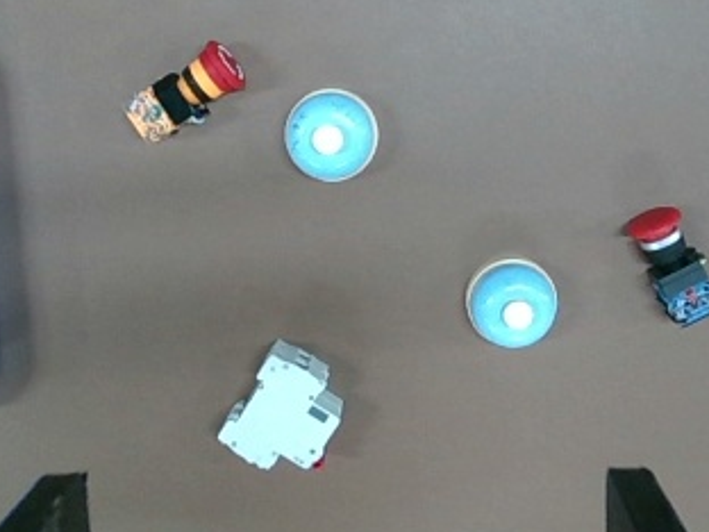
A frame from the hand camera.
(1) How distant is point (276, 362) from point (276, 403)? I need it in inches.
Solution: 1.1 in
(2) Estimate the distance from the camera to point (137, 142). I need it in inches.
Solution: 24.4 in
(3) What's the z-distance of point (376, 330) from the camera? I need it in inches.
Solution: 25.3 in
